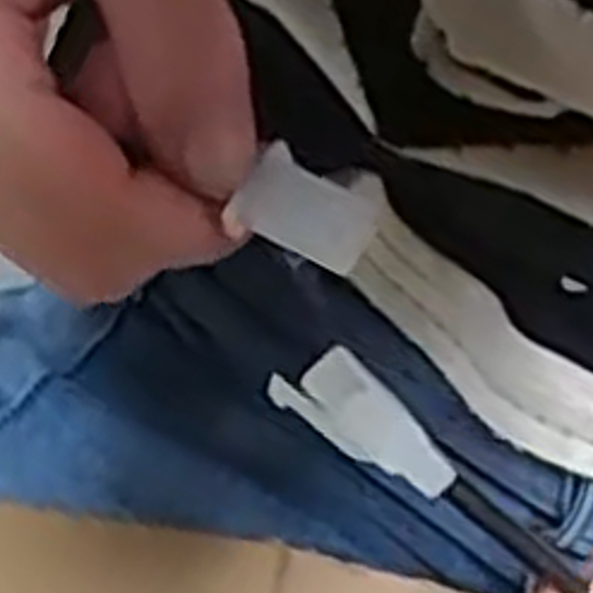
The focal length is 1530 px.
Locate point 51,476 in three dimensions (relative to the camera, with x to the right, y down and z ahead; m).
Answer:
(-0.068, 0.050, 0.421)

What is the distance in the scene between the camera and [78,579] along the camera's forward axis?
0.40 metres

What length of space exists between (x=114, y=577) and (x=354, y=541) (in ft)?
0.23

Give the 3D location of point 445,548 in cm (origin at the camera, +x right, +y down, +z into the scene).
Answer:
(4.2, 7.1, 43.3)

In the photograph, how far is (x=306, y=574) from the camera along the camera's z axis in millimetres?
419

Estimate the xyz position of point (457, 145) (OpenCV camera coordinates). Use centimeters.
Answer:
(3.2, -3.1, 31.2)

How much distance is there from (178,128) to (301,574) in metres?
0.22

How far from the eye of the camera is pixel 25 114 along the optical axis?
0.722 ft

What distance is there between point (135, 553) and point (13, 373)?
6.8 centimetres

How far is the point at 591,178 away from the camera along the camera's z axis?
307mm

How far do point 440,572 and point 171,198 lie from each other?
23.3 cm

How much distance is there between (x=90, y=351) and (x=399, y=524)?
0.10 metres

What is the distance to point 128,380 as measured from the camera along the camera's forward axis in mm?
437

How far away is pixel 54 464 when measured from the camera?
0.42 meters

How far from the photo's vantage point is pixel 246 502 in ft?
1.41

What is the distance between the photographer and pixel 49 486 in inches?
16.54

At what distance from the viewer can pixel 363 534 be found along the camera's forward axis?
0.43 meters
